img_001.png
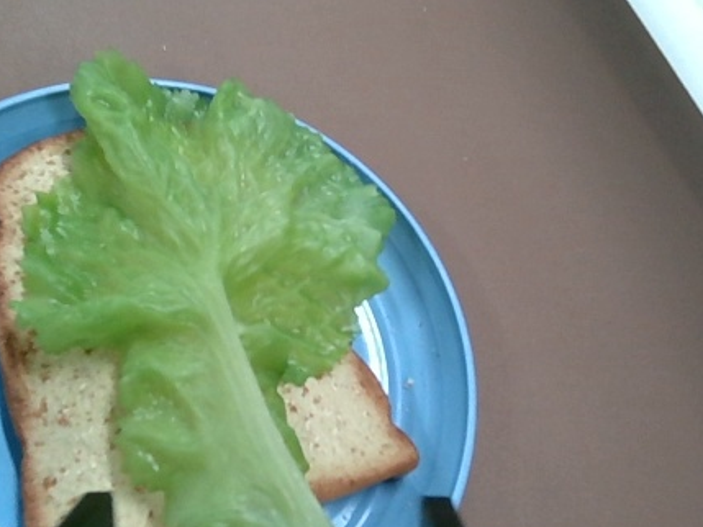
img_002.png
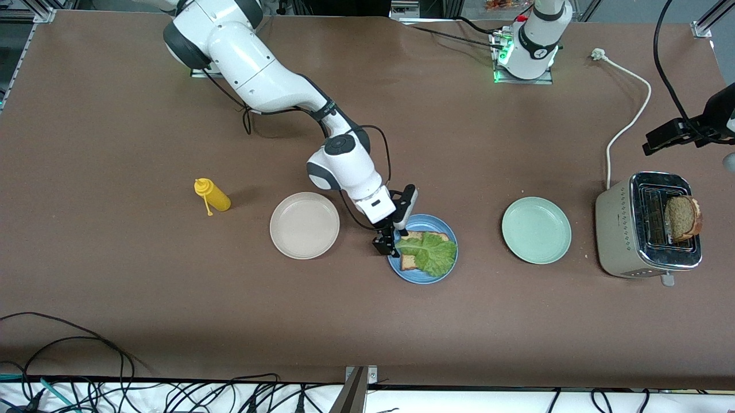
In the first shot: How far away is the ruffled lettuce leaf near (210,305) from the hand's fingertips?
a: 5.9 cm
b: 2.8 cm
a: 5.9 cm
